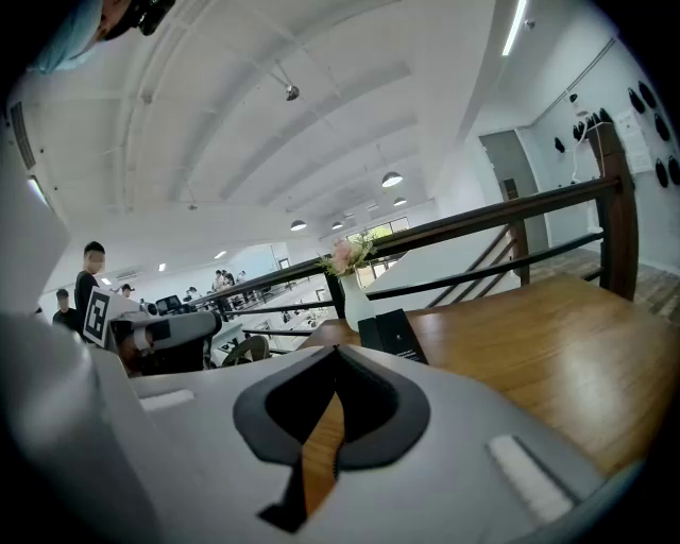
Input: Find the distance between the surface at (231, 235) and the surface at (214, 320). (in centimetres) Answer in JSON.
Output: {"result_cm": 644}
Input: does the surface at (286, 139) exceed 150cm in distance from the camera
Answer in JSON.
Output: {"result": true}
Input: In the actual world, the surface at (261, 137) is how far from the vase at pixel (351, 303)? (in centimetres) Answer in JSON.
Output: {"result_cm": 465}
